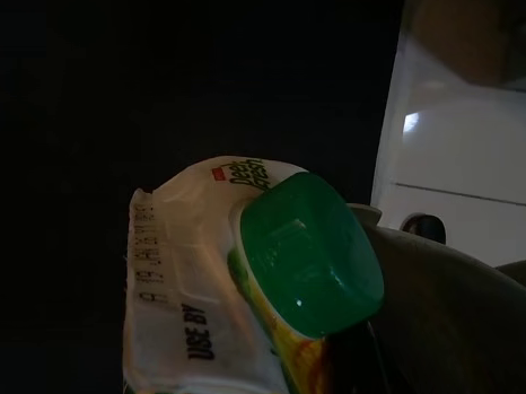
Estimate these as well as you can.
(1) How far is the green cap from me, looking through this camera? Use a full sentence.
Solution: From the look of it, the green cap is 69 mm from the camera.
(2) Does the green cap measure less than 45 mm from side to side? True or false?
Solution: true
